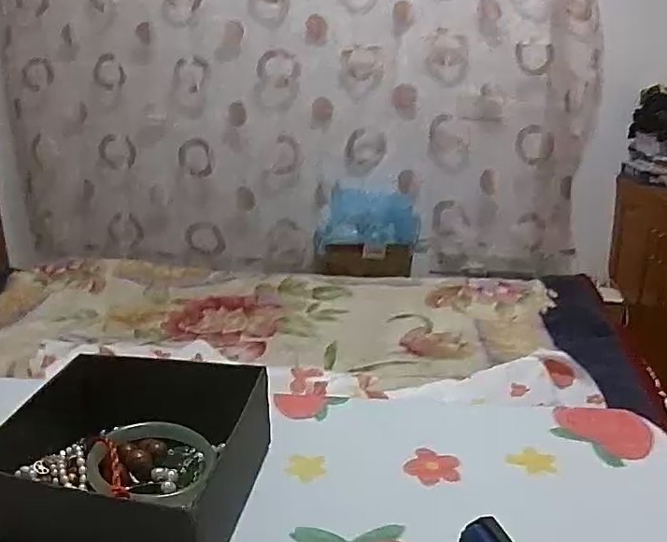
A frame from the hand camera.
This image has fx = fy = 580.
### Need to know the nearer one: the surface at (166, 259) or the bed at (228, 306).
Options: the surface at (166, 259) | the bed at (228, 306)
the bed at (228, 306)

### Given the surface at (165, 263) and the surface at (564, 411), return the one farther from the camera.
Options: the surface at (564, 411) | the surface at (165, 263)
the surface at (165, 263)

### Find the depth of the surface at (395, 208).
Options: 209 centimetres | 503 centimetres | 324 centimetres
209 centimetres

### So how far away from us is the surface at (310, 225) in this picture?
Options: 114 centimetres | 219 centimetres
219 centimetres

